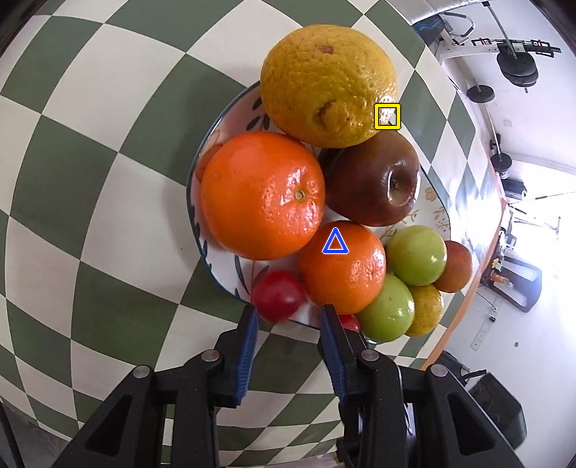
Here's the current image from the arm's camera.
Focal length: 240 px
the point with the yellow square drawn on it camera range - 8.6cm
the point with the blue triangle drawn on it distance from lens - 13.4cm
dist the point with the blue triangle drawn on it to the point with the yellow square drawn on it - 7.5cm
